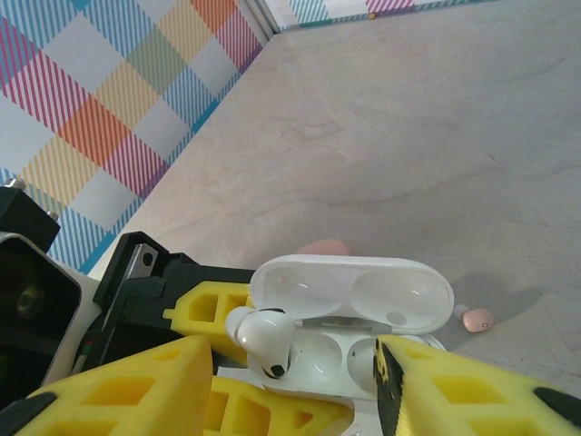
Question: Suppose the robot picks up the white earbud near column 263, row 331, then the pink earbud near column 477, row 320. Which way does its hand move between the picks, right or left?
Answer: right

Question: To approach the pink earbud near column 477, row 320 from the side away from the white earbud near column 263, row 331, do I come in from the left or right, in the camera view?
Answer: right

